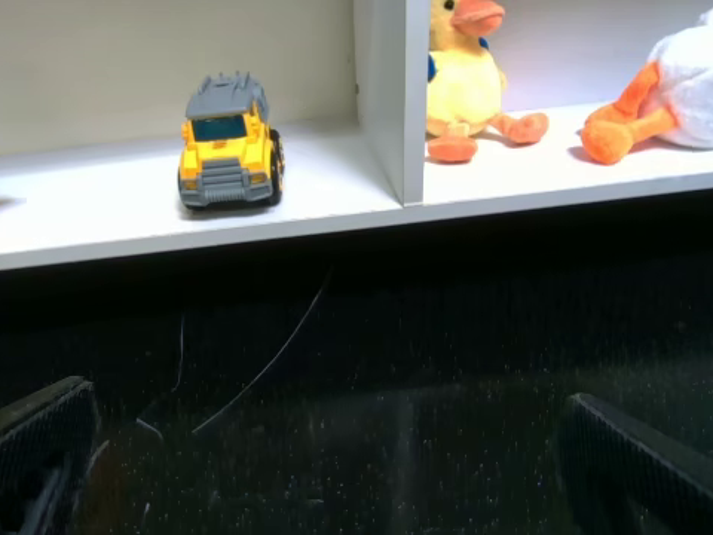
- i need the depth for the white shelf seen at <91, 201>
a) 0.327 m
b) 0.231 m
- a
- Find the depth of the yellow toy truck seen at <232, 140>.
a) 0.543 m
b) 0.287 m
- b
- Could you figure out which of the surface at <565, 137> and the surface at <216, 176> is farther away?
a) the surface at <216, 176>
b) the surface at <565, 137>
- b
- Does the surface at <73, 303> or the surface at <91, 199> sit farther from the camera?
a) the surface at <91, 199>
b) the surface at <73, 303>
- b
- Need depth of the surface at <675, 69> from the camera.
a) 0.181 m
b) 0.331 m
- b
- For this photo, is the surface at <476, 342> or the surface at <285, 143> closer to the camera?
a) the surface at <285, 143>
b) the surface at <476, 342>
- b
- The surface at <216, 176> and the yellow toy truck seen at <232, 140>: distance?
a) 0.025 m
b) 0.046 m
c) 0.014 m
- a
